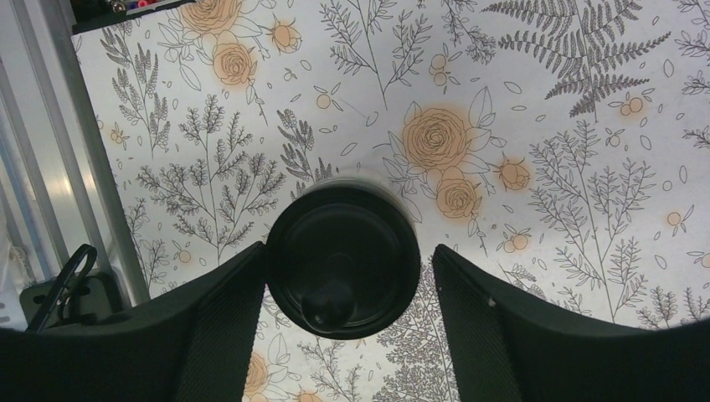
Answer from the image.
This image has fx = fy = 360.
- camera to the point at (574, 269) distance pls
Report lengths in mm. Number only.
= 240
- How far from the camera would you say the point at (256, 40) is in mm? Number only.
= 232
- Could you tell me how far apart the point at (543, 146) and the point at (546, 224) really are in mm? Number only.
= 52
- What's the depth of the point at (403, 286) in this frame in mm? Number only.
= 136
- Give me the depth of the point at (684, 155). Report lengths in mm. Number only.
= 224
